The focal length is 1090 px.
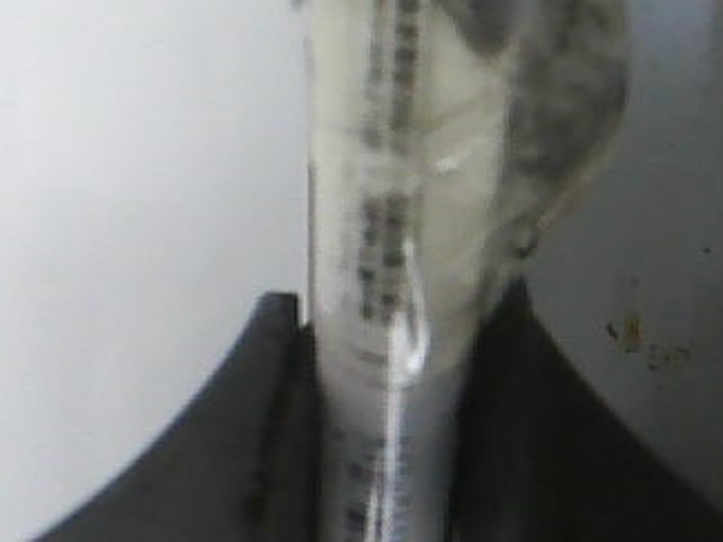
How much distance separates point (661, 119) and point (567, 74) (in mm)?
935

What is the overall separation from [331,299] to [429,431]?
0.016 metres

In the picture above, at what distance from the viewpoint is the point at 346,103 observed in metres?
0.084

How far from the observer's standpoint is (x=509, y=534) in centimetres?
9.1

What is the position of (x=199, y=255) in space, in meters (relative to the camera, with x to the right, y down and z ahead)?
(-0.048, -0.005, 0.331)

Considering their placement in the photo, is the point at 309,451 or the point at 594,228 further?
the point at 594,228

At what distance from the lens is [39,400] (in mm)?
305

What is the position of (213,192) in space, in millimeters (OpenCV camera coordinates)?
(-44, -23, 329)

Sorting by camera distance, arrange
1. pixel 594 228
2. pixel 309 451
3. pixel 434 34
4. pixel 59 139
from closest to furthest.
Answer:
pixel 434 34
pixel 309 451
pixel 59 139
pixel 594 228

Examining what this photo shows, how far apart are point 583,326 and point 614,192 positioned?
0.134 metres

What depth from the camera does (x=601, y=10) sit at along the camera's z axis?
0.093 meters

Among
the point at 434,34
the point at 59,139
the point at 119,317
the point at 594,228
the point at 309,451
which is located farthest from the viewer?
the point at 594,228

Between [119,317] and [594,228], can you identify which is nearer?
[119,317]

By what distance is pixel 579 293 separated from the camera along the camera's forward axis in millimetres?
1046

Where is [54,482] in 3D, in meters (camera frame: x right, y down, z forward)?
(-0.084, 0.057, 0.314)

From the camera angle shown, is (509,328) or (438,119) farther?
(509,328)

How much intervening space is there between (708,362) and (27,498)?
2.734 feet

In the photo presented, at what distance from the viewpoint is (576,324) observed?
1.054 meters

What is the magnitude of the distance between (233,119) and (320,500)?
0.762ft

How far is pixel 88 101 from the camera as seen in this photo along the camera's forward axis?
293mm

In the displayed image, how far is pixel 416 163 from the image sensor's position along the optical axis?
0.279 ft

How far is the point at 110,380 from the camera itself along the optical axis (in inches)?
12.57

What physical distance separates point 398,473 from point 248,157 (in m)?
0.240
